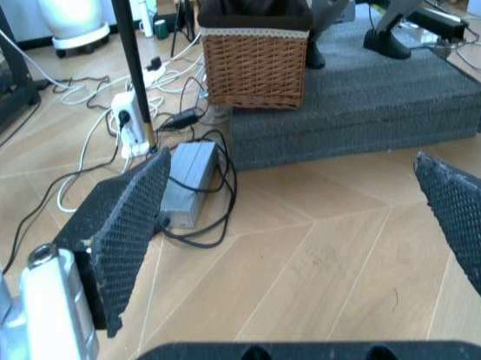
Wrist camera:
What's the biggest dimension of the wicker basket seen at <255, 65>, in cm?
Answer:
29.0 centimeters.
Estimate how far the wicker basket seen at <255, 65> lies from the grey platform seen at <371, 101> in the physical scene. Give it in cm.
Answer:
36.8 centimeters.
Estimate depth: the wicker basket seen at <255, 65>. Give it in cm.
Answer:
82.4 centimeters.
